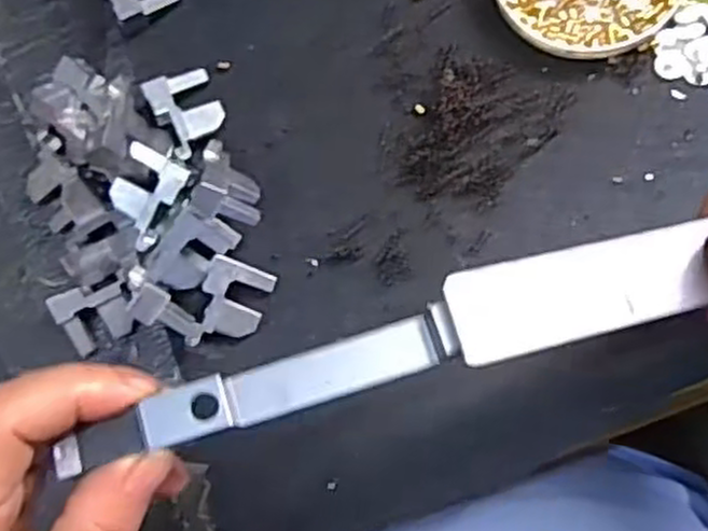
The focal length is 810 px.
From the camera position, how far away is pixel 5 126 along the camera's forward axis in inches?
13.98

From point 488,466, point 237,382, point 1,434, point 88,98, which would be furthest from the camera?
point 88,98

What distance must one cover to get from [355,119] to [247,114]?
0.045 m

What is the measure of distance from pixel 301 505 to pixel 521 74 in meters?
0.189

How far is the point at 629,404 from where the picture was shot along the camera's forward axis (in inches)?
12.17

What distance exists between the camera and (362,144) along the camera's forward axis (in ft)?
1.079

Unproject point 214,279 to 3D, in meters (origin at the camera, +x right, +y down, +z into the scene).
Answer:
(-0.054, 0.005, 0.317)

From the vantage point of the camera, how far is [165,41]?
1.128ft

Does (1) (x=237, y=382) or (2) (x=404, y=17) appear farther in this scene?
(2) (x=404, y=17)

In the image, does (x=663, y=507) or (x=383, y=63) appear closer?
(x=383, y=63)

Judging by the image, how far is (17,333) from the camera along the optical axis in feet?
1.121

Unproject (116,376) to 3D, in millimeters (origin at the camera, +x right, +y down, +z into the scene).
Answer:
(-63, 29, 219)

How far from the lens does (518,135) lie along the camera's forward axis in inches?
12.46

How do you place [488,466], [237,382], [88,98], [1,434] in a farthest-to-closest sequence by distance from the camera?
[88,98], [488,466], [237,382], [1,434]

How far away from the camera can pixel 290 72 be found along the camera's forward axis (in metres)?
0.338

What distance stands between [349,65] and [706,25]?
0.457 ft

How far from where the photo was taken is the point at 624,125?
313mm

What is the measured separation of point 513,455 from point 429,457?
3.3cm

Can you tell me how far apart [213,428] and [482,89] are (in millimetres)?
173

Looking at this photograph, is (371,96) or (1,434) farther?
(371,96)

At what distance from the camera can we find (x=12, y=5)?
36.2 centimetres

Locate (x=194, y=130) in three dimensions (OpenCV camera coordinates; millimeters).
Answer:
(-65, -55, 333)

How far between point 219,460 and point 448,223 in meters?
0.129
